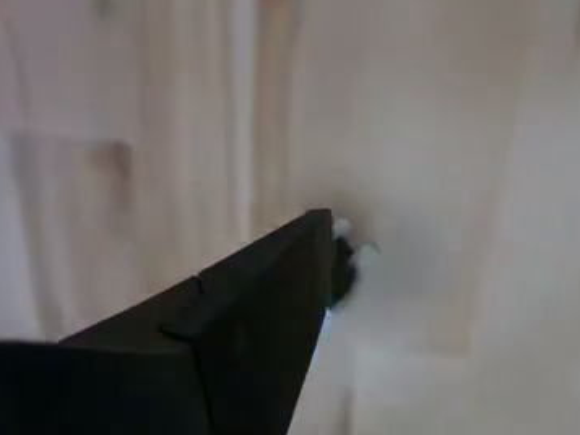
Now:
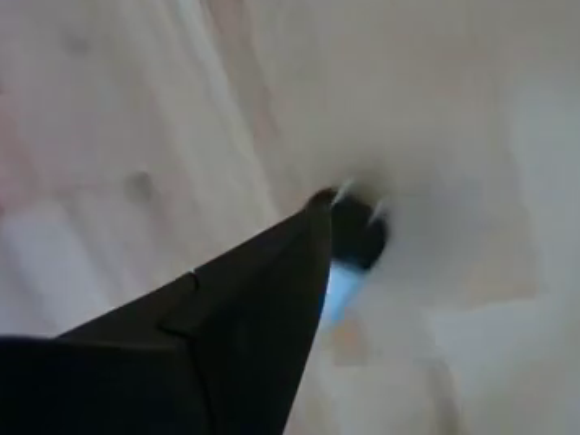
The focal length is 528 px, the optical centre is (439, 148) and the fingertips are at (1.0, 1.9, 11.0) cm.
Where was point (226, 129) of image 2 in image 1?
[232, 133]
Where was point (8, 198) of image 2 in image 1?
out of view
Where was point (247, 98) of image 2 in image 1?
[265, 112]
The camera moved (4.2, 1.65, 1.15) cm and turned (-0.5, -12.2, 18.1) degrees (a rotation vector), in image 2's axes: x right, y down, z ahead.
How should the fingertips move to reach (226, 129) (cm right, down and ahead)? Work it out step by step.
In image 1: (232, 133)
Lens distortion: small
Without the rotation = (232, 133) rotated by (0.5, 12.2, -18.1) degrees = (356, 174)
Shift in x = 356 - 226 = 130 px
Pixels from centre = 356 - 439 = -83 px
Depth = (focal length * move right - pixels from centre * move ahead) / shift = (528 * 4.2 - (-83) * 1.15) / 130 = (2217.6 - (-95.45)) / 130 = 2313.05 / 130 = 17.8 cm
Right of the camera = (x - centre x) * depth / focal length = (226 - 439) * 17.8 / 528 = -7.2 cm
Down from the camera = (y - centre y) * depth / focal length = (129 - 148) * 17.8 / 528 = -0.6 cm
Offset = (right, down, depth) - fingertips = (-7.2, -0.6, 17.8) - (1.0, 1.9, 11.0) = (-8.2, -2.5, 6.8) cm
Between the fingers? no
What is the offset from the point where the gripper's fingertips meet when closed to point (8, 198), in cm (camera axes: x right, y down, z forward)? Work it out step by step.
In image 1: out of view, so can't triangulate
Estimated depth: about 19.9 cm
Right of the camera: about -16.5 cm
Down from the camera: about 1.9 cm
Offset = (right, down, depth) - fingertips = (-16.5, 1.9, 19.9) - (1.0, 1.9, 11.0) = (-17.5, 0.0, 8.9) cm
Between the fingers? no
